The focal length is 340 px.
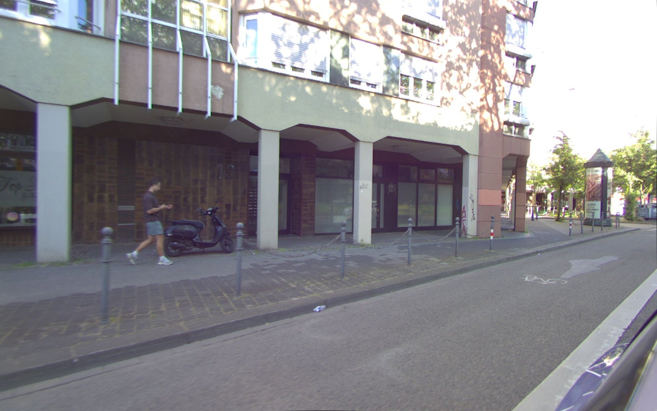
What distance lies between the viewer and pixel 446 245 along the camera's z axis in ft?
34.6

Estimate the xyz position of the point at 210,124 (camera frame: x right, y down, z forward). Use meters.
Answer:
(-3.32, -2.17, 9.93)

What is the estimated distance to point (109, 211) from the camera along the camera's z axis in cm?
942

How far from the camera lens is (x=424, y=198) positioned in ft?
51.0

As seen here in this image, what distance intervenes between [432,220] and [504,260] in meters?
6.85

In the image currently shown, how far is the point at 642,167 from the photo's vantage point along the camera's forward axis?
30358 millimetres

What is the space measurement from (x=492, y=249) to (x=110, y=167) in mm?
11209

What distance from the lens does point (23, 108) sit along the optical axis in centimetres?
843

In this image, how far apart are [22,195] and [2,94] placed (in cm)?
250

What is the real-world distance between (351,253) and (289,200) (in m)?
4.72

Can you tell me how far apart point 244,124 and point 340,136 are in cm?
314

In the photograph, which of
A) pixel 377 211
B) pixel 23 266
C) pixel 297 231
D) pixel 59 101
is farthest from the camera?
pixel 377 211

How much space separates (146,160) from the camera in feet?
32.3

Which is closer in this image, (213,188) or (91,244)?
(91,244)

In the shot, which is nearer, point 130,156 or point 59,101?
point 59,101

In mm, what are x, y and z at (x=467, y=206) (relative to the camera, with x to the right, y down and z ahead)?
(5495, 163, 13015)

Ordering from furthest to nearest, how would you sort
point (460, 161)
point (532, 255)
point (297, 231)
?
point (460, 161) → point (297, 231) → point (532, 255)

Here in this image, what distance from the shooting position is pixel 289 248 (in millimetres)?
9331

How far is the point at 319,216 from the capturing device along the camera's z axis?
12.9 m

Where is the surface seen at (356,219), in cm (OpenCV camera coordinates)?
(100, 54, 1065)

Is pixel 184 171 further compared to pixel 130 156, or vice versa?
pixel 184 171

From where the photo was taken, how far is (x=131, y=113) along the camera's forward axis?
8.77 metres

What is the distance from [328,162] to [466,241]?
23.0ft
